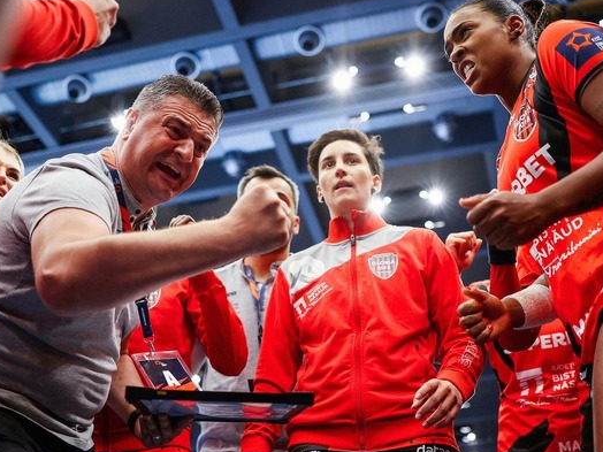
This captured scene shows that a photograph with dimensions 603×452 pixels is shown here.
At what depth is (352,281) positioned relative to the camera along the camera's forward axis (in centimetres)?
260

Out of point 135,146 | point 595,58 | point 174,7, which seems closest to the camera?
point 595,58

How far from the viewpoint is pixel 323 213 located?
850 cm

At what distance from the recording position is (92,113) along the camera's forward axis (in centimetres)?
699

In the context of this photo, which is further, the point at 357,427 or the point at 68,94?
the point at 68,94

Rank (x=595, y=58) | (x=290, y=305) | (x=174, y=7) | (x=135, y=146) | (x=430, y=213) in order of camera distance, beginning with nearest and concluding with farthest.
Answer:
(x=595, y=58), (x=135, y=146), (x=290, y=305), (x=174, y=7), (x=430, y=213)

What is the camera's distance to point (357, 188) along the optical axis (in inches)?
118

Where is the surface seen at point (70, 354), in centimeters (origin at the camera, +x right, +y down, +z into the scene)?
(-52, 29, 162)

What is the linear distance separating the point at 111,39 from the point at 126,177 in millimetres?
4371

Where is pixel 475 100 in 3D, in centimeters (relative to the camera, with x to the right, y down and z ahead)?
(157, -112, 656)

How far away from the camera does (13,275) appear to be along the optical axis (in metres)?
1.56

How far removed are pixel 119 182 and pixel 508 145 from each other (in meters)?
1.04

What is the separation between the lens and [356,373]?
2.32 m

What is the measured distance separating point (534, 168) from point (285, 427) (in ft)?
4.59

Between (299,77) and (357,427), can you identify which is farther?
(299,77)

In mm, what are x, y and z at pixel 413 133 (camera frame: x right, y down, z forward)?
(1095, -895, 7106)

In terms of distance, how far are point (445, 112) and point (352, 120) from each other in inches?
33.3

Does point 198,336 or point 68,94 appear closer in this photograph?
point 198,336

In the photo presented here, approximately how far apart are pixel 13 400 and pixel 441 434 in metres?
1.33

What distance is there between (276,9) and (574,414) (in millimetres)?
3941

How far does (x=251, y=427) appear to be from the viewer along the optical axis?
2522 mm

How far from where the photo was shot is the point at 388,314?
8.06ft

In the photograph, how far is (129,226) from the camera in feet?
6.20
